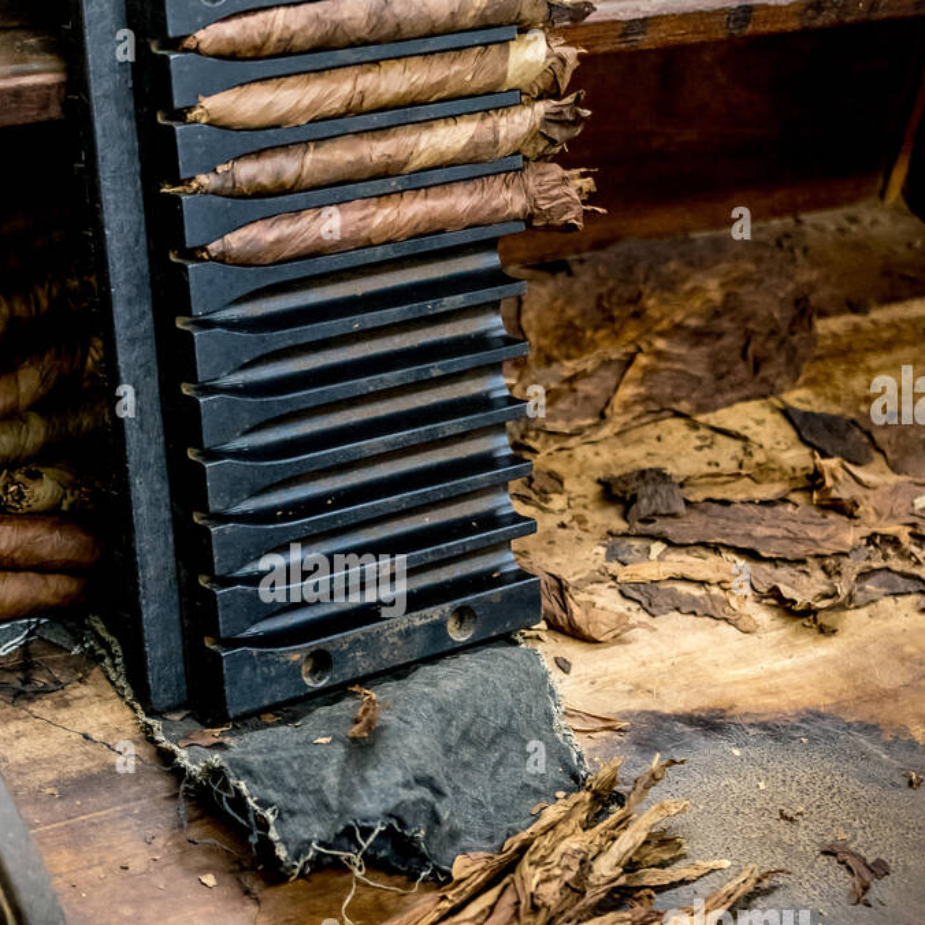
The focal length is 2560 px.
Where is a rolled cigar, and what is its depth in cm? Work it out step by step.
Pixel: (397, 148)
Edge pixels: (173, 190), (583, 118)
Size in the image = √((583 - 173)² + (190 - 118)²) = 416 px
Actual size ≈ 17.8 cm
Depth = focal length × actual size / size in the image = 2560 × 17.8 / 416 = 109.5 cm
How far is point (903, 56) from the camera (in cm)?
156.4
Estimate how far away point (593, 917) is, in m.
1.067
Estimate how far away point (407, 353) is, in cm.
113.2
